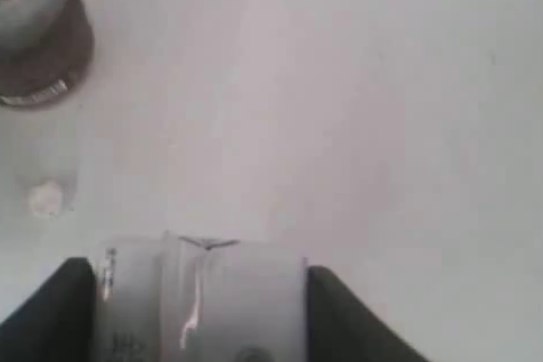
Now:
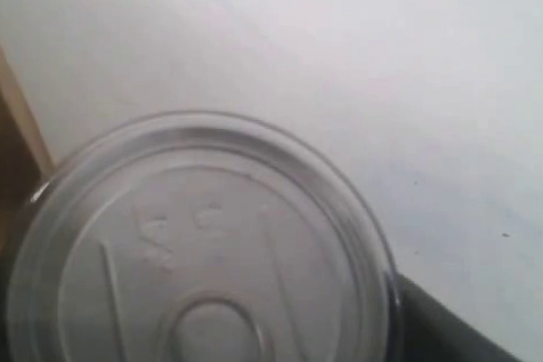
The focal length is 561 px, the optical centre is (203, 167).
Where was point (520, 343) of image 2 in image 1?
[245, 5]
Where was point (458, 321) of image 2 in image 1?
on the gripper
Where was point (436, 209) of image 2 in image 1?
out of view
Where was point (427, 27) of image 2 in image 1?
out of view
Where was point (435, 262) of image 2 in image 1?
out of view
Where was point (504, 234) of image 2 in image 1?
out of view
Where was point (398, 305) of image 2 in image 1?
on the gripper
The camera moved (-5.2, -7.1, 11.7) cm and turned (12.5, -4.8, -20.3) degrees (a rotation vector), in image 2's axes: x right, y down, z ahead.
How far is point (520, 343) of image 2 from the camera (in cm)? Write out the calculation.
In image 1: (245, 5)
Lens distortion: small
Without the rotation = (245, 5) rotated by (-12.5, 4.8, 20.3) degrees = (321, 160)
Shift in x = 321 - 520 = -199 px
Pixels from centre = 321 - 203 = 118 px
Depth = (focal length * move right - pixels from centre * move ahead) / shift = (561 * (-5.2) - 118 * 11.7) / (-199) = (-2917.2 - 1380.6) / (-199) = -4297.8 / (-199) = 21.6 cm
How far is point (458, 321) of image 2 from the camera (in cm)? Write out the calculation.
In image 1: it moves with the camera, so can't triangulate
Estimated depth ~ 10.0 cm
